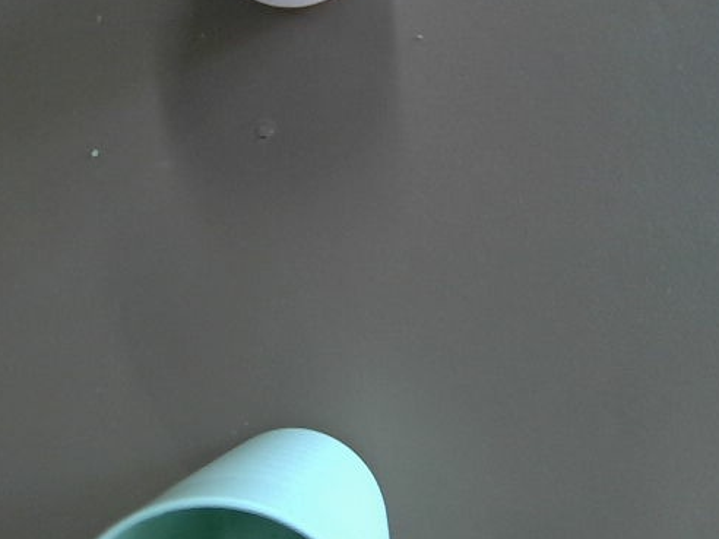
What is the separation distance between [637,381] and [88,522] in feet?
0.611

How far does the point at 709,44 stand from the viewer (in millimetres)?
197

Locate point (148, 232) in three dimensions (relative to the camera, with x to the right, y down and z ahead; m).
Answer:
(-0.070, -0.012, 0.223)

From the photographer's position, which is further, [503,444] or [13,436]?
[13,436]

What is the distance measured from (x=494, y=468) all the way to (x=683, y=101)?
4.91 inches

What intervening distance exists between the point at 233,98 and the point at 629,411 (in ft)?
0.515

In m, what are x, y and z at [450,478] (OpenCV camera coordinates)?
(0.029, 0.066, 0.217)

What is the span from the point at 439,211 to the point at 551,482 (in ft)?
0.297

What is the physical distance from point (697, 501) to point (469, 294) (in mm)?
91

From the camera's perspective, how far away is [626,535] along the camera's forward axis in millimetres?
211

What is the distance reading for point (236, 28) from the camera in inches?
8.43

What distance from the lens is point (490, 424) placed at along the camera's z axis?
0.214m

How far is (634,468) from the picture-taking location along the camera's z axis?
0.209 meters

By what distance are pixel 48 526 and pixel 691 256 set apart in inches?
8.98

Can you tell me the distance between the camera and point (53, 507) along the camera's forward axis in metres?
0.234

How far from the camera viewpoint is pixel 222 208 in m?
0.219

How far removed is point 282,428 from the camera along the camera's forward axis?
222 millimetres

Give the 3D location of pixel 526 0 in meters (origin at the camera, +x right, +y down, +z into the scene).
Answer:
(0.051, -0.082, 0.203)

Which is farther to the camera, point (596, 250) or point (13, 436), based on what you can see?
point (13, 436)

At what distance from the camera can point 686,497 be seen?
20.8cm

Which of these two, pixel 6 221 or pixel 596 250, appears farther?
pixel 6 221
